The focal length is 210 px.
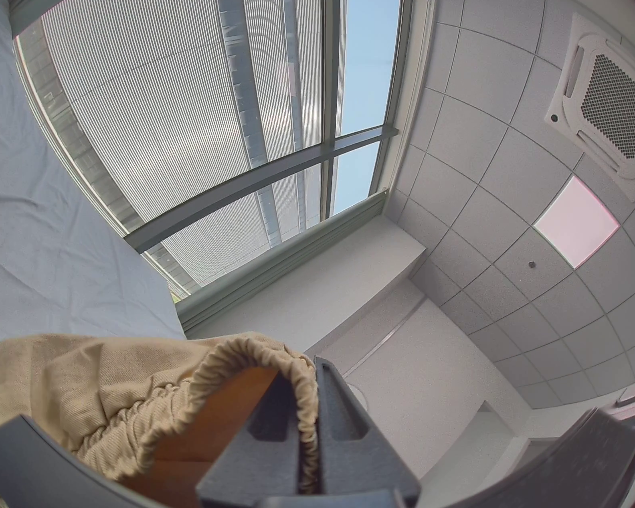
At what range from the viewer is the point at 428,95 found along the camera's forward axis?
1.497m

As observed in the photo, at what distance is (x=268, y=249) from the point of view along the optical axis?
6.456ft

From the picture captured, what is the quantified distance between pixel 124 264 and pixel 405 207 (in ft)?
9.093

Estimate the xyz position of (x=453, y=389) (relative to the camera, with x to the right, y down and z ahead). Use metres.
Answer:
(1.799, 1.762, 2.147)

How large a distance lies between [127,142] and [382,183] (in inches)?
101.74

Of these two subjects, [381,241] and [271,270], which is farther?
[381,241]

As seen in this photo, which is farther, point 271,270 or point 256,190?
point 271,270

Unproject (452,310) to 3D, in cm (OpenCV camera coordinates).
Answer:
(191.1, 78.6, 259.1)

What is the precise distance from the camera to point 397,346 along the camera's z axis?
2475mm

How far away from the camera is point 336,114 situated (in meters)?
1.457

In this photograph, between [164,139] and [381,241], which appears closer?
[164,139]

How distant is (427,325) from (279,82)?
3.160 m

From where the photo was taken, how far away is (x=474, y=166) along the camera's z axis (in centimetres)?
155.1

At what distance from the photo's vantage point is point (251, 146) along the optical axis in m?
1.258

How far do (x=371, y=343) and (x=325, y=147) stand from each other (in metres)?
2.278

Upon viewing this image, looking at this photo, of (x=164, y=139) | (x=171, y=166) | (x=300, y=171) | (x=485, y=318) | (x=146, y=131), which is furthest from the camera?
(x=485, y=318)

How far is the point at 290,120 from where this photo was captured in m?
1.311

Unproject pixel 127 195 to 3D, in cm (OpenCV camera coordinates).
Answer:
(-108.1, -33.4, 88.2)

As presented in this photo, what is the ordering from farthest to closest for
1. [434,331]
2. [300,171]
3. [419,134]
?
[434,331] > [419,134] > [300,171]

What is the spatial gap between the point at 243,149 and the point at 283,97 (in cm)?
44.4

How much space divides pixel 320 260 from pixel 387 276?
78.8 cm

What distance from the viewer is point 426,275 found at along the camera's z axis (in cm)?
274.2

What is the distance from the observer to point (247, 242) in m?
1.714
